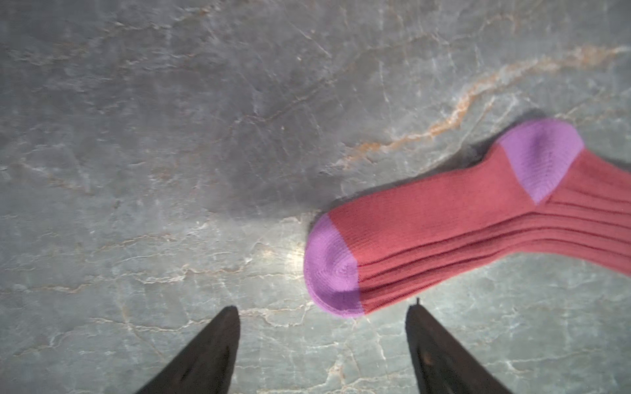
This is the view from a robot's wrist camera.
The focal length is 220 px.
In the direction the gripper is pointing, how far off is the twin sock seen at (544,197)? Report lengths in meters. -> About 0.061 m, forward only.
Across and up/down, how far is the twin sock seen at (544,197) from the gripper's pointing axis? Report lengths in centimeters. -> The gripper should go 14.3 cm to the right and 2.3 cm up.
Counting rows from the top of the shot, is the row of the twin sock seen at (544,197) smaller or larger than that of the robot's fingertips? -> The row number is smaller for the twin sock seen at (544,197).
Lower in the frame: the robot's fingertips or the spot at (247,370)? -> The spot at (247,370) is lower in the frame.
